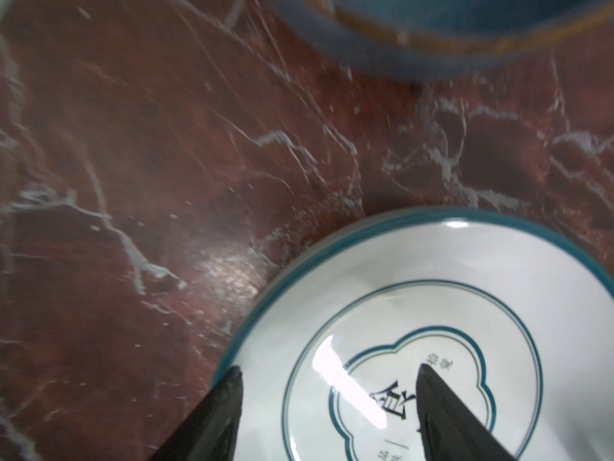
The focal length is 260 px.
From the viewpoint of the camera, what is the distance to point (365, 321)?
11.6 cm

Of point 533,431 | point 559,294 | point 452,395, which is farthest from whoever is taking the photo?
point 533,431

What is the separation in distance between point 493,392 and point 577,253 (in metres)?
0.076

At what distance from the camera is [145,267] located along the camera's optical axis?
0.444 feet

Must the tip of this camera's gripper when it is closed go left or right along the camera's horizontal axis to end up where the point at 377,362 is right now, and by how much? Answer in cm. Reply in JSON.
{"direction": "right", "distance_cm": 2.6}

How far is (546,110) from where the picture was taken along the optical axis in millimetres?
117

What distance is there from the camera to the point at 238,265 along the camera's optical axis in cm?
13.4

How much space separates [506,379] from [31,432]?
0.827 feet

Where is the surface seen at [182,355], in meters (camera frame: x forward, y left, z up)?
(0.144, 0.065, -0.062)

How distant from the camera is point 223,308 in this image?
138 millimetres

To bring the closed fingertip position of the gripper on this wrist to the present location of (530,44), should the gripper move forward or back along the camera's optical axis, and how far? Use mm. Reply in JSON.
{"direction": "back", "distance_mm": 41}

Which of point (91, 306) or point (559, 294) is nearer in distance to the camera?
point (559, 294)

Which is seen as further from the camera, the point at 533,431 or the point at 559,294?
the point at 533,431

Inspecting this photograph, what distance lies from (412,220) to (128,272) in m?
0.136

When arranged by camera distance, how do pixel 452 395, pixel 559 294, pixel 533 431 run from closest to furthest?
pixel 452 395, pixel 559 294, pixel 533 431

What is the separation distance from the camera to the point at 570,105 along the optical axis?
0.116m

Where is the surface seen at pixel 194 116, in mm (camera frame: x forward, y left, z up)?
(122, 50, 48)

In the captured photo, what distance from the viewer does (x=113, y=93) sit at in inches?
4.77

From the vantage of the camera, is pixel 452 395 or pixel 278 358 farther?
pixel 278 358

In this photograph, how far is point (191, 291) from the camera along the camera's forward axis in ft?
0.450

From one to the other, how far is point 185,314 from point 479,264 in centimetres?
14.2

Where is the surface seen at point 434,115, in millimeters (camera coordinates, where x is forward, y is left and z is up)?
(119, -62, 52)

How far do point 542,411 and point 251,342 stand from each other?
0.497ft

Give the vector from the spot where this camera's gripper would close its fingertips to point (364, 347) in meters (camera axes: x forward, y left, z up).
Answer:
(0.025, -0.020, -0.001)

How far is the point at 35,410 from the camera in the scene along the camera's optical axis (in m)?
0.151

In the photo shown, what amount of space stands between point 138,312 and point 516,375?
0.637 feet

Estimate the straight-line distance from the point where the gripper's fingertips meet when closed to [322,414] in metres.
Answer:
0.046
